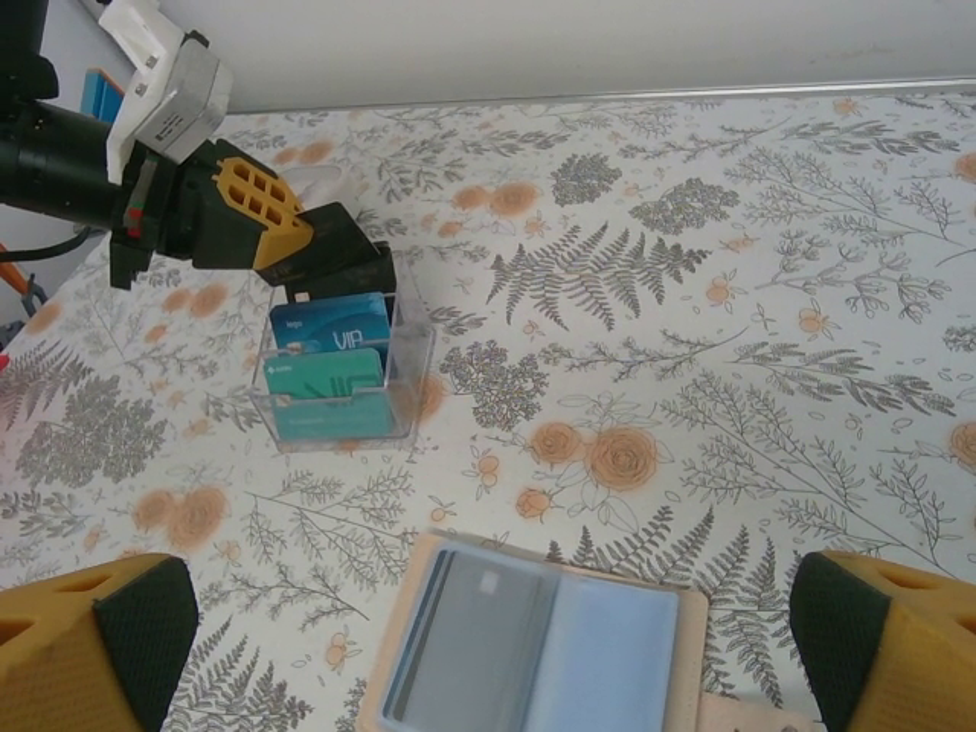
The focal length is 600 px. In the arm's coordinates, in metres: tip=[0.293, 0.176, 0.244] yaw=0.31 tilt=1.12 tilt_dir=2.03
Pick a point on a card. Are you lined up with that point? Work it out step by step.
Card: at (354, 321)
Where the gripper would land if it went straight down: (648, 730)
Error right in the image ~ -0.150 m
Error up in the image ~ 0.237 m
Image right, in the arm's axes = (cos(yaw), sin(yaw)) = (cos(0.31), sin(0.31)) = (0.952, 0.305)
Image up, in the arm's axes = (-sin(yaw), cos(yaw)) = (-0.305, 0.952)
Move = error right * image right + error up * image up = -0.150 * (0.952, 0.305) + 0.237 * (-0.305, 0.952) = (-0.215, 0.180) m
Target = tip + move = (0.293, 0.176) + (-0.215, 0.180) = (0.078, 0.356) m
Distance to move = sqrt((-0.215)**2 + 0.180**2) = 0.280 m
Lined up (within 0.02 m)? 0.280 >= 0.02, so no
